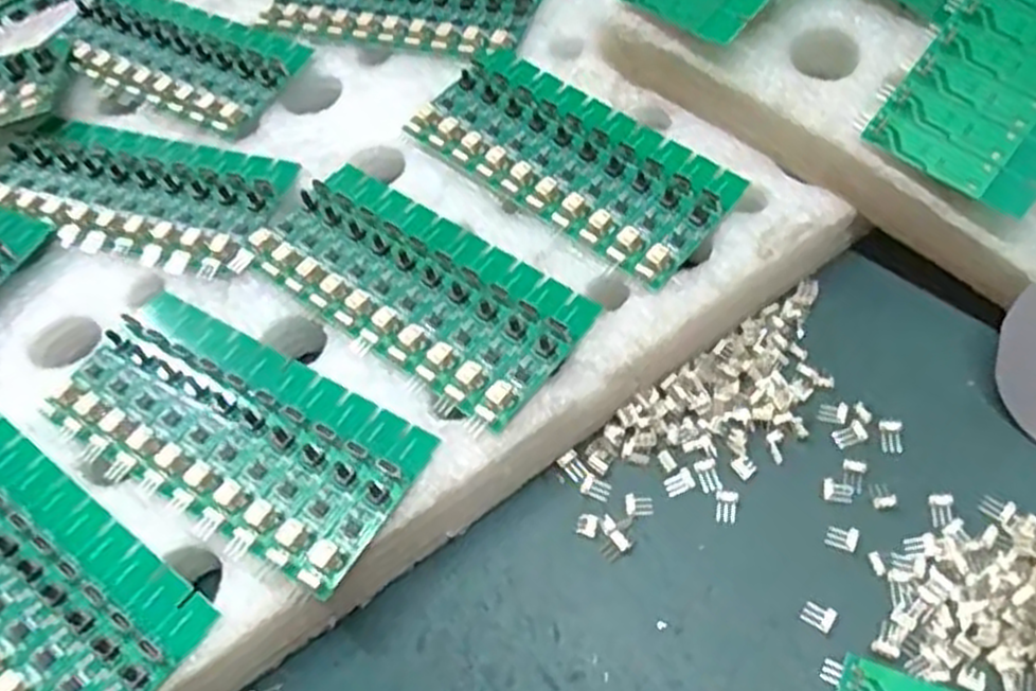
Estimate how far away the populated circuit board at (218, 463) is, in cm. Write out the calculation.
Edges: (85, 358), (385, 522)
Real size ~ 12.0 cm
Size in pixels = sqrt((385 - 85)**2 + (522 - 358)**2) = 342 px
Focal length ~ 840 px
Depth = focal length * real size / size in pixels = 840 * 12.0 / 342 = 29.5 cm
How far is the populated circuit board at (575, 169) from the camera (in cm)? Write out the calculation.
Edges: (454, 82), (710, 234)
Real size ~ 12.4 cm
Size in pixels = sqrt((710 - 454)**2 + (234 - 82)**2) = 298 px
Depth = focal length * real size / size in pixels = 840 * 12.4 / 298 = 35.0 cm
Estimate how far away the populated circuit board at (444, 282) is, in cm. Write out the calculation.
Edges: (287, 214), (555, 374)
Real size ~ 12.0 cm
Size in pixels = sqrt((555 - 287)**2 + (374 - 214)**2) = 312 px
Depth = focal length * real size / size in pixels = 840 * 12.0 / 312 = 32.3 cm
